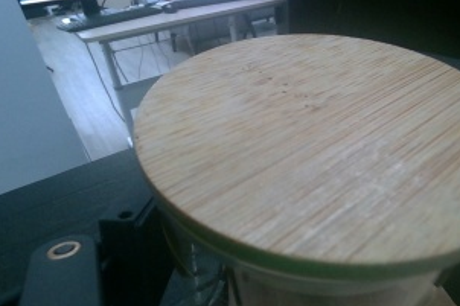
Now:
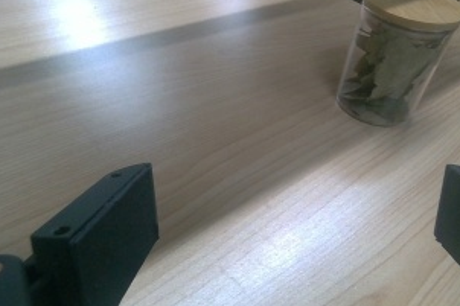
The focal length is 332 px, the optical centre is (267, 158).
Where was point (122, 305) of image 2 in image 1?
out of view
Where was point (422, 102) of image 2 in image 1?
out of view
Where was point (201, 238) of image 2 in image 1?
out of view
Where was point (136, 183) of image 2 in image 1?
on the gripper
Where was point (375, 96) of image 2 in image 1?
out of view
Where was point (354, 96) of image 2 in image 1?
out of view
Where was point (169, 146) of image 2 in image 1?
out of view
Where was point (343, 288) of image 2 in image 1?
out of view
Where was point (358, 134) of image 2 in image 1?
out of view
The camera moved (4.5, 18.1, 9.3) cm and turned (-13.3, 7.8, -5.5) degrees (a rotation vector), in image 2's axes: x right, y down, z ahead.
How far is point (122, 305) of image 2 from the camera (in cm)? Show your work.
In image 1: out of view, so can't triangulate
Depth ≈ 15.1 cm
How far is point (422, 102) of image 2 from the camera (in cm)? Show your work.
In image 1: out of view, so can't triangulate
Depth ≈ 28.4 cm
